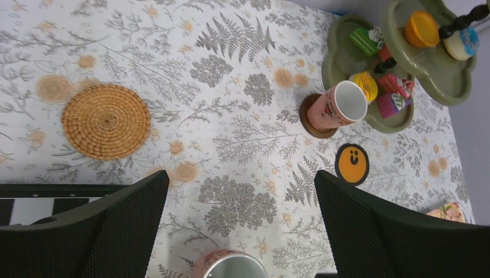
- Actual length of the mug at pixel <330, 105>, please.
A: 38.7 cm
B: 9.9 cm
C: 19.6 cm
- B
- With the gripper opened to 10 cm, will the mug at pixel <330, 105> fit between the fingers?
A: No
B: Yes
- B
- Between the woven round coaster at pixel <106, 114> and the mug at pixel <330, 105>, what's the distance?
A: 15.2 cm
B: 32.8 cm
- B
- Estimate depth: the brown coaster at pixel <322, 134>.
A: 87.1 cm
B: 25.2 cm
C: 46.8 cm
D: 161.9 cm
- C
